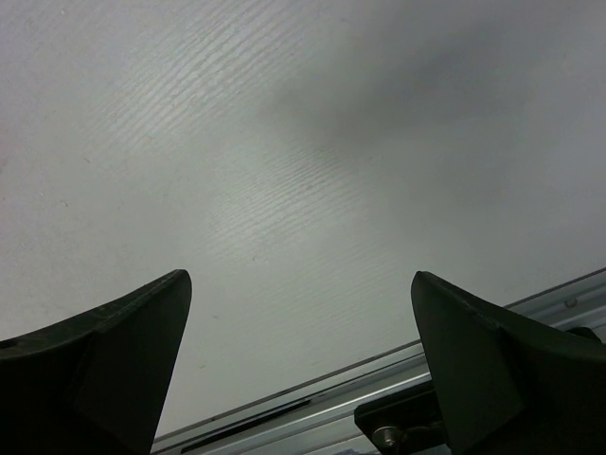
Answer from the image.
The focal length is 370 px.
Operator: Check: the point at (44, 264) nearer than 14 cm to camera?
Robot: nope
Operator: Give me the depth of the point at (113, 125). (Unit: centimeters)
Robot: 21.9
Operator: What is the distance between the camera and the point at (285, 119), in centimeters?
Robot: 21.1
